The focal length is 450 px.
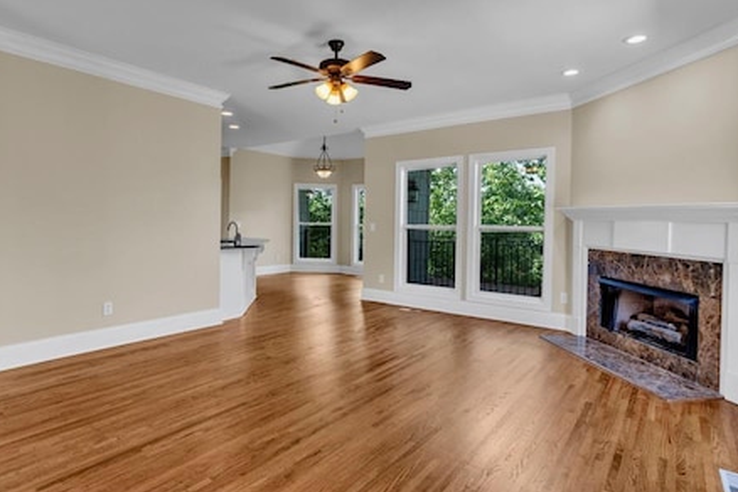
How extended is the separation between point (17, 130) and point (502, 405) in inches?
174

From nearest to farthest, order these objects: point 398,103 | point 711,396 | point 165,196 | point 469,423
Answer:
point 469,423
point 711,396
point 165,196
point 398,103

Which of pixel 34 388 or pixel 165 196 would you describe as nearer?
pixel 34 388

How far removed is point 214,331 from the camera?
16.6ft

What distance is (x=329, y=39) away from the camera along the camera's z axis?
139 inches

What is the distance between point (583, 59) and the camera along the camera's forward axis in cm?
408

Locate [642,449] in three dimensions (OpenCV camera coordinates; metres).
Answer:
(1.55, 1.14, 2.71)

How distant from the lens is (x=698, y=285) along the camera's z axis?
3793 millimetres

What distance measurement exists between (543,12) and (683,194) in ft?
6.56

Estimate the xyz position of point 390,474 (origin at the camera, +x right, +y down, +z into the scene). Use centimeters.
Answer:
(10, 114, 234)

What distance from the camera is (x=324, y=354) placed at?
4303 mm

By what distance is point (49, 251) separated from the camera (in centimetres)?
383

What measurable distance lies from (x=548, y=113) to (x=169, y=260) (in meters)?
4.70

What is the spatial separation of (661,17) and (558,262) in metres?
2.87

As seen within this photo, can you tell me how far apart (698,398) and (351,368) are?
2.60m

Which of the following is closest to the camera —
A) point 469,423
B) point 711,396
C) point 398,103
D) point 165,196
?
point 469,423

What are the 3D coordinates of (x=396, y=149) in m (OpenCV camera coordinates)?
(0.41, -1.50, 6.79)

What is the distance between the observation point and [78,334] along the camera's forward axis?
13.3 feet

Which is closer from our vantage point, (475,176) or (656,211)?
(656,211)

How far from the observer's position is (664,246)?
3.99 meters

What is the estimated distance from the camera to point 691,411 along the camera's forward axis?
3.28 m

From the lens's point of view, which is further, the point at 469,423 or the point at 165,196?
the point at 165,196

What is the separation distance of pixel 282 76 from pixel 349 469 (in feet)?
12.0
